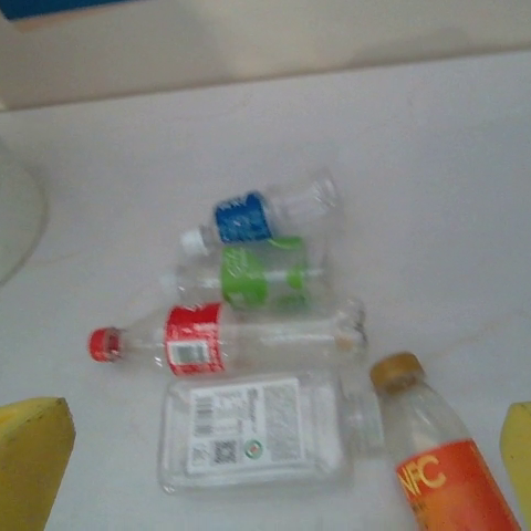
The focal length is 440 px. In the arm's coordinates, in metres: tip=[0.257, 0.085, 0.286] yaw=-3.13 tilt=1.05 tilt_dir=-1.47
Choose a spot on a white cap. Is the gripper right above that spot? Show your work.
White cap: pixel (191, 238)
Spot straight below the gripper: (346, 511)
Error right in the picture ≈ -0.131 m
Error up in the picture ≈ 0.235 m
Picture right, in the arm's axes = (cos(yaw), sin(yaw)) = (cos(-3.13), sin(-3.13)) = (-1.000, -0.012)
Picture up, in the arm's axes = (-sin(yaw), cos(yaw)) = (0.012, -1.000)
Move = error right · picture right + error up · picture up = -0.131 · (-1.000, -0.012) + 0.235 · (0.012, -1.000) = (0.134, -0.233) m
Goal = tip + move = (0.257, 0.085) + (0.134, -0.233) = (0.391, -0.148) m
Distance to move = √(0.134² + (-0.233)²) = 0.269 m
Lined up (within 0.02 m)? 0.269 ≥ 0.02, so no
